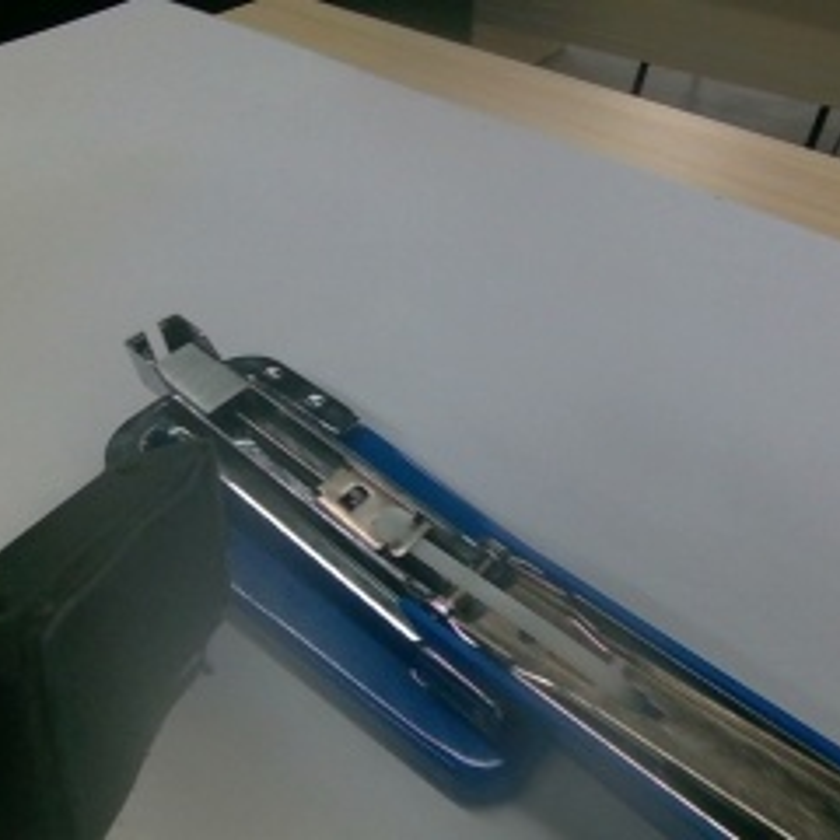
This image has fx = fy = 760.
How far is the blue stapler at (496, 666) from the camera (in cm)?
14.6
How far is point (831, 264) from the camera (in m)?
0.263
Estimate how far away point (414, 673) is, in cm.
15.2
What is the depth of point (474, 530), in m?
0.177
